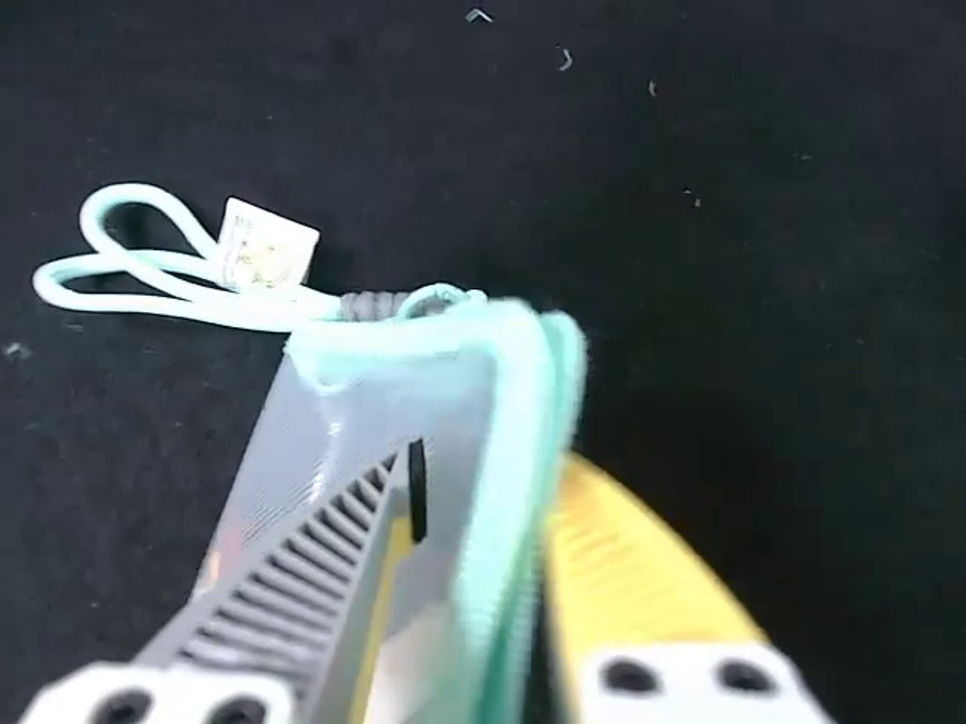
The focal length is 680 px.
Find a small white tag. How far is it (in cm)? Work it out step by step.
Position in the image: (267, 246)
Opposite edges: (220, 239), (308, 266)
Apparent span = √((308 − 220)² + (266 − 239)²) = 92 px
True span ≈ 3.0 cm
Distance from the camera = focal length × true span ÷ apparent span = 680 × 3.0 ÷ 92 = 22.2 cm
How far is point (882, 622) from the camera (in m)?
0.190
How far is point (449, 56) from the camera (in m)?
0.236
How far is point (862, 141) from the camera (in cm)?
22.2
